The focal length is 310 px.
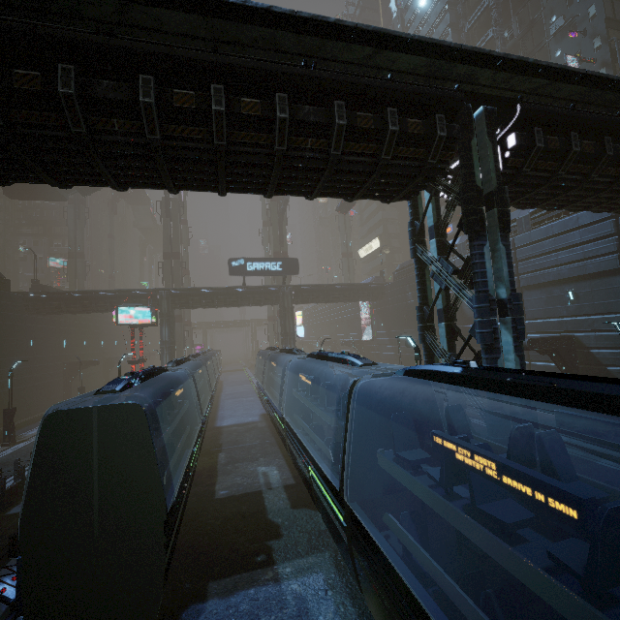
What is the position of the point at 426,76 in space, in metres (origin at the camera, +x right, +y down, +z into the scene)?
(2.89, -5.79, 7.67)

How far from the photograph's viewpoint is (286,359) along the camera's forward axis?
23.4 m

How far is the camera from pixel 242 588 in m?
8.84

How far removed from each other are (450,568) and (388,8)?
299 feet

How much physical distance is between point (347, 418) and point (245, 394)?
1406 inches

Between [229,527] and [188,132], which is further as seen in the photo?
[229,527]

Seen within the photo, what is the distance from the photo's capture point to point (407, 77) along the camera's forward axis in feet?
25.1

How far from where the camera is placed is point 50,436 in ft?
21.8

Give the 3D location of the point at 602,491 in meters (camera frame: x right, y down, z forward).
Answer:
(3.77, 2.35, 4.00)

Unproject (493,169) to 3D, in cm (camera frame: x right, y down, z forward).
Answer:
(511, -393, 863)

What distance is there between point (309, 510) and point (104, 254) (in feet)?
289

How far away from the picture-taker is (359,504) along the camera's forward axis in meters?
6.99

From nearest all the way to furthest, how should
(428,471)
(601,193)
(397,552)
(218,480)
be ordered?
(428,471) → (397,552) → (601,193) → (218,480)

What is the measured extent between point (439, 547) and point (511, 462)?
15.2ft

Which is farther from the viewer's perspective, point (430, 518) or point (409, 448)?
point (430, 518)

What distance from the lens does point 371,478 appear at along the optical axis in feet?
22.9

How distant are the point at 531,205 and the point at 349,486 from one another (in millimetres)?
11694

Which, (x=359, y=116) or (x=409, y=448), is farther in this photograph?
(x=359, y=116)

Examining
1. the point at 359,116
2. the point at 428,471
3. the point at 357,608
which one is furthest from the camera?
the point at 357,608

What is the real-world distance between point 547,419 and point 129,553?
2152 centimetres

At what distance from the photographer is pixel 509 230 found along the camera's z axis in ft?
27.9

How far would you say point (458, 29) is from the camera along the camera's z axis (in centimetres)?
4106

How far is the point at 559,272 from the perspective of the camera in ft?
62.7
